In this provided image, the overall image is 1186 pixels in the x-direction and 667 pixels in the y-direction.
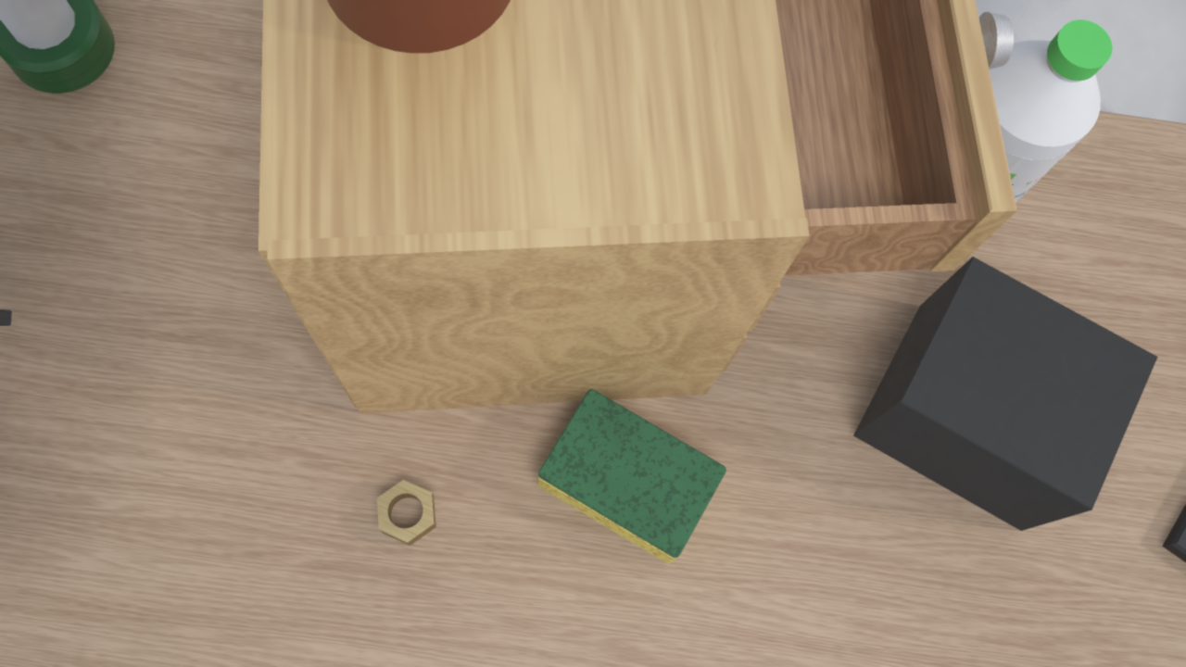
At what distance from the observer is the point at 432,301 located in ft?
1.617

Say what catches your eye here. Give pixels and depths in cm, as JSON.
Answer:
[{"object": "nut", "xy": [397, 496], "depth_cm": 65.3}]

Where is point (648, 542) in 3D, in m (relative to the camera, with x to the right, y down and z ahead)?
(0.032, 0.120, 0.636)

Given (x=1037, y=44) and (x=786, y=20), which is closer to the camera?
(x=786, y=20)

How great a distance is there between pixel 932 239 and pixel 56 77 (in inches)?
21.85

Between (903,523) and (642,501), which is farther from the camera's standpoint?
(903,523)

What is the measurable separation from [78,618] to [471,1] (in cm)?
43.3

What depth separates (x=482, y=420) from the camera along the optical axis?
0.686m

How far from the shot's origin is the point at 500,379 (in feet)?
2.062

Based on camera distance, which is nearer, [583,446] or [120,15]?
[583,446]

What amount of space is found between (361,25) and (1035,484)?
16.88 inches

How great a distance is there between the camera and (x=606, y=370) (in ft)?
2.053

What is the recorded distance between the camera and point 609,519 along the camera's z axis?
2.096 feet

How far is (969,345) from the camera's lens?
62.3cm

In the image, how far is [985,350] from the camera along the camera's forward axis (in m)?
0.623

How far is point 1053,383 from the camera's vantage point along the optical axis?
0.619m

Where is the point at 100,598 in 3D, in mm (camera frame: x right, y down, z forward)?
(-285, 154, 641)

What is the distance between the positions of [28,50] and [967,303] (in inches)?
23.61
